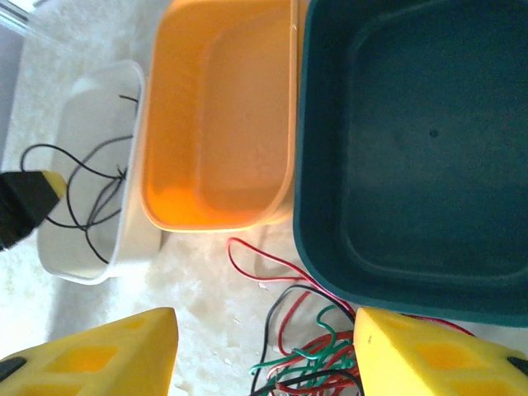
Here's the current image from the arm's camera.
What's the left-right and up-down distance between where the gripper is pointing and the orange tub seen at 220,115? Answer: left 46 millimeters; up 3 millimeters
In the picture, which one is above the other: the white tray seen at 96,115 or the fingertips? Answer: the white tray seen at 96,115
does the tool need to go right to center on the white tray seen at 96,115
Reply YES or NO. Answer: NO
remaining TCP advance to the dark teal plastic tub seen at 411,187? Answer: 153 millimeters
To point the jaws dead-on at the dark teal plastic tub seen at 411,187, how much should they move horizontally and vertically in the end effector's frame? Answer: right 110 millimeters; down 23 millimeters
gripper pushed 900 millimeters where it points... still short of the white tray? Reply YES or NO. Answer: NO
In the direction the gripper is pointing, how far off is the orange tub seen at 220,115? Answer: 288 millimeters
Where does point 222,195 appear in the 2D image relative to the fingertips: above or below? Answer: above
